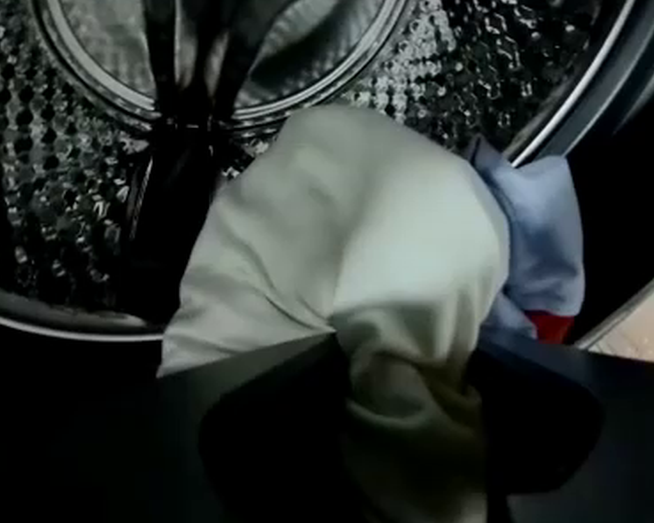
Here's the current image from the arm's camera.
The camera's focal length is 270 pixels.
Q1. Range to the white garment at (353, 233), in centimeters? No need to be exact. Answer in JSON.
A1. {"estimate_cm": 10}

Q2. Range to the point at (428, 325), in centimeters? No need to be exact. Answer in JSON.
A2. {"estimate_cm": 9}

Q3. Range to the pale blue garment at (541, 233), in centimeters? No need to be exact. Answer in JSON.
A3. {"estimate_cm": 9}

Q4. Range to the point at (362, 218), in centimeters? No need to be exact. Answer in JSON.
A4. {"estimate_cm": 9}

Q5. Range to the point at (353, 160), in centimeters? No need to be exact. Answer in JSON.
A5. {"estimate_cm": 9}

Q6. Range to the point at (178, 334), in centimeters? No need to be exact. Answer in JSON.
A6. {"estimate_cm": 11}

